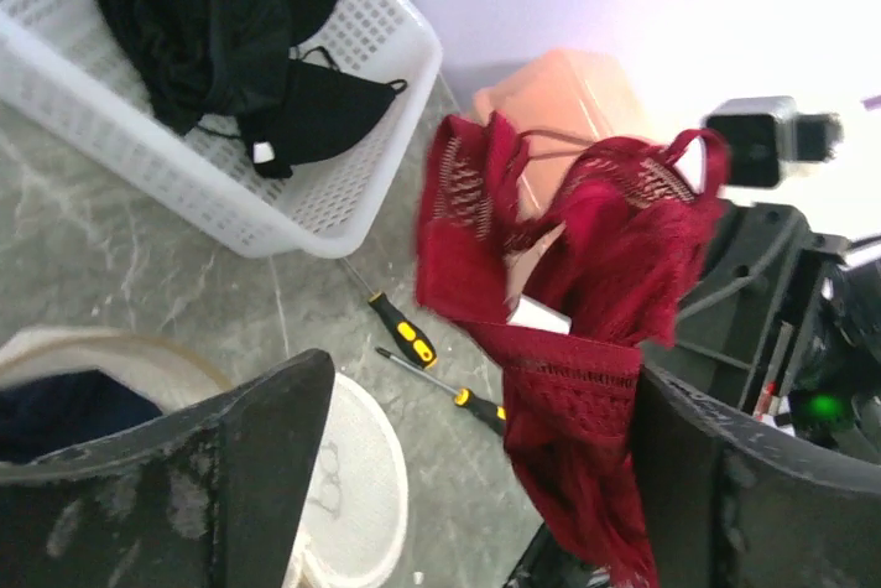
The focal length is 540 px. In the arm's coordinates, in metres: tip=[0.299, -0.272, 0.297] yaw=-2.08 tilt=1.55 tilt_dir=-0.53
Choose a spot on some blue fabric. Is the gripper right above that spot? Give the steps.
Blue fabric: at (68, 409)
Where the gripper would land: (130, 531)
Offset right in the image ≈ -0.060 m
Offset up in the image ≈ 0.038 m
Image right, in the arm's axes = (cos(yaw), sin(yaw)) = (cos(-2.08), sin(-2.08)) = (-0.487, -0.873)
Image up, in the arm's axes = (-sin(yaw), cos(yaw)) = (0.873, -0.487)
Move = offset right × image right + offset up × image up = -0.060 × (-0.487, -0.873) + 0.038 × (0.873, -0.487) = (0.062, 0.034) m
Goal = tip + move = (0.299, -0.272) + (0.062, 0.034) = (0.361, -0.238) m
Length of the move = √(0.062² + 0.034²) = 0.071 m
Lined up (within 0.02 m)? 0.071 ≥ 0.02, so no
